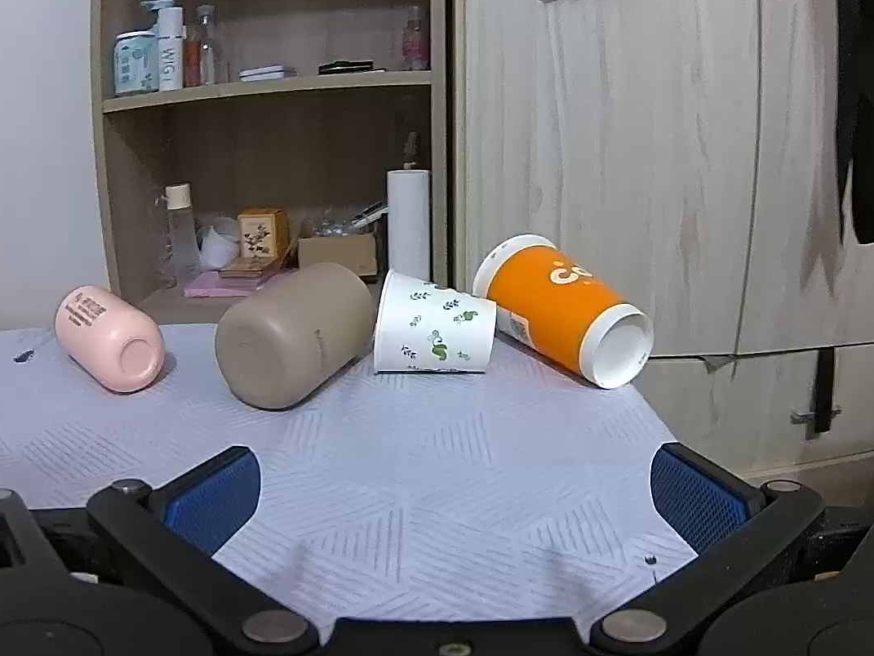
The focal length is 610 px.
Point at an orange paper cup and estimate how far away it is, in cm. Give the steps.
Location: (552, 305)
Opposite edges: (535, 349), (592, 275)
Apparent size = sqrt((592 - 535)**2 + (349 - 275)**2) = 93 px
Actual size ~ 6.9 cm
Distance = focal length * actual size / apparent size = 610 * 6.9 / 93 = 45.3 cm
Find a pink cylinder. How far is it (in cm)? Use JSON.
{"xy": [104, 334], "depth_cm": 37.2}
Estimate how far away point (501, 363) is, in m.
0.454
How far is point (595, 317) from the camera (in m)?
0.405
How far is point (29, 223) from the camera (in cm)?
108.5
